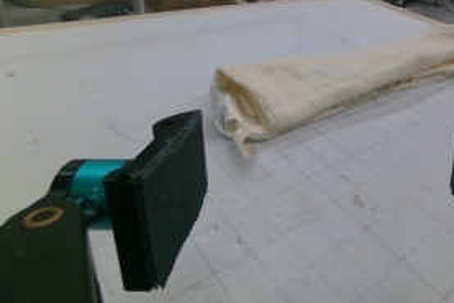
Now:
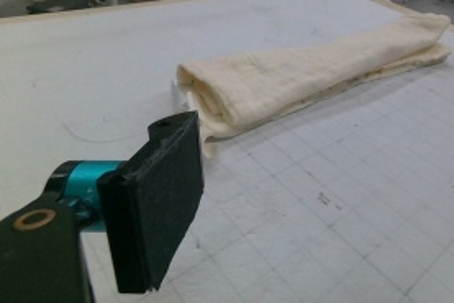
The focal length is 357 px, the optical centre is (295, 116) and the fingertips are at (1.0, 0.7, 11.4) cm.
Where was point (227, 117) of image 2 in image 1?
[263, 120]
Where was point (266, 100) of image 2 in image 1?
[301, 105]
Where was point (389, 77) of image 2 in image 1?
[419, 86]
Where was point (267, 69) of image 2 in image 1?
[301, 75]
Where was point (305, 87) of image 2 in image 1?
[339, 93]
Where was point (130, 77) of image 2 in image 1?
[168, 80]
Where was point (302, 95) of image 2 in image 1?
[335, 101]
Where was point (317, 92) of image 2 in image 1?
[349, 99]
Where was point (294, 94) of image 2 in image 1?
[327, 99]
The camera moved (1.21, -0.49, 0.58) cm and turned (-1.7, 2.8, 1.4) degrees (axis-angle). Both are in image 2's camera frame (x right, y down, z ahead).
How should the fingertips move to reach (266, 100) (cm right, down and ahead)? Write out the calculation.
Match in image 1: (301, 105)
Lens distortion: small
Corrected for the turn = (301, 105) rotated by (1.7, -2.8, -1.4) degrees = (283, 94)
Shift in x = 283 - 266 = 17 px
Pixels from centre = 283 - 295 = -12 px
Depth = (focal length × move right - pixels from centre × move ahead) / shift = (357 × 1.21 - (-12) × 0.58) / 17 = (431.97 - (-6.96)) / 17 = 438.93 / 17 = 25.8 cm
Right of the camera = (x - centre x) × depth / focal length = (266 - 295) × 25.8 / 357 = -2.1 cm
Down from the camera = (y - centre y) × depth / focal length = (100 - 116) × 25.8 / 357 = -1.2 cm
Offset = (right, down, depth) - fingertips = (-2.1, -1.2, 25.8) - (1.0, 0.7, 11.4) = (-3.1, -1.9, 14.4) cm
Would closing now pinch that exact spot? no
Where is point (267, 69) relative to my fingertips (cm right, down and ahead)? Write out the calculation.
Match in image 1: (301, 75)
Lens distortion: small
Corrected for the turn = (301, 75) rotated by (1.7, -2.8, -1.4) degrees = (282, 64)
Shift in x = 282 - 267 = 15 px
Pixels from centre = 282 - 295 = -13 px
Depth = (focal length × move right - pixels from centre × move ahead) / shift = (357 × 1.21 - (-13) × 0.58) / 15 = (431.97 - (-7.54)) / 15 = 439.51 / 15 = 29.3 cm
Right of the camera = (x - centre x) × depth / focal length = (267 - 295) × 29.3 / 357 = -2.3 cm
Down from the camera = (y - centre y) × depth / focal length = (69 - 116) × 29.3 / 357 = -3.9 cm
Offset = (right, down, depth) - fingertips = (-2.3, -3.9, 29.3) - (1.0, 0.7, 11.4) = (-3.3, -4.6, 17.9) cm
Would closing now pinch that exact spot? no
